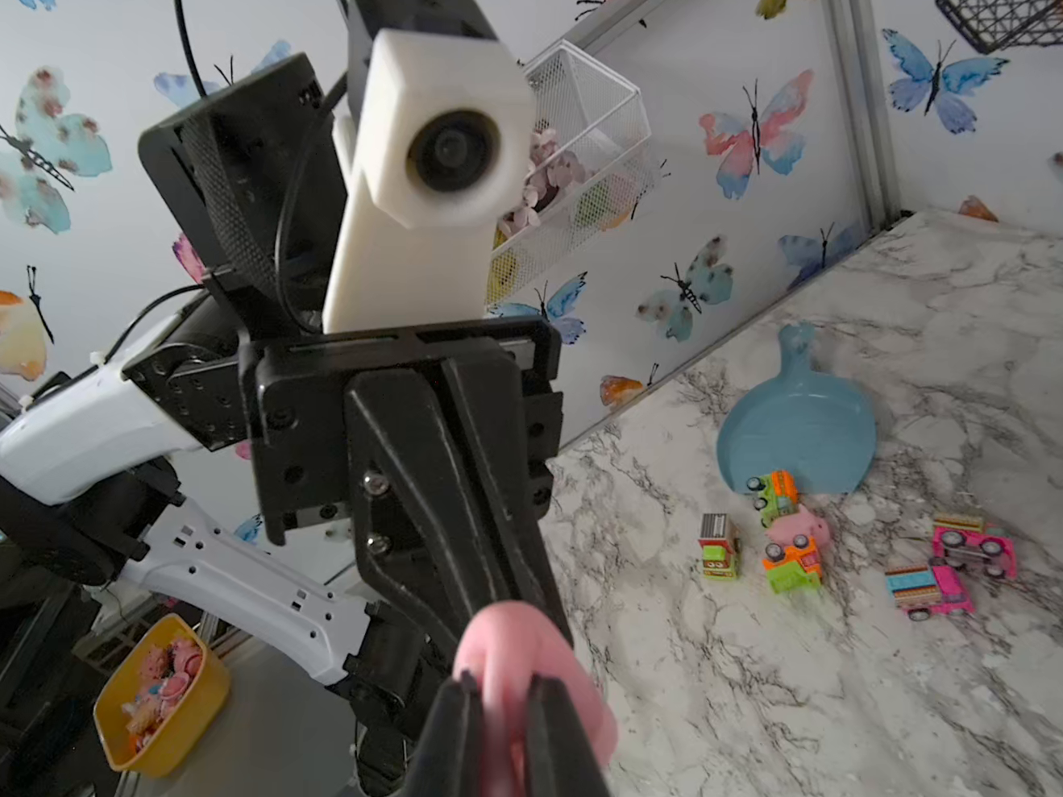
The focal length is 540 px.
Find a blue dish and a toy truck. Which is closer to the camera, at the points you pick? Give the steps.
Blue dish: at (798, 426), depth ≈ 56.8 cm
Toy truck: at (717, 534), depth ≈ 50.4 cm
Compare the depths: 50.4 < 56.8
Answer: toy truck
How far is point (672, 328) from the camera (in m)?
0.786
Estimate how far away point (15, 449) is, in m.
0.323
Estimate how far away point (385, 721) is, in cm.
47.1
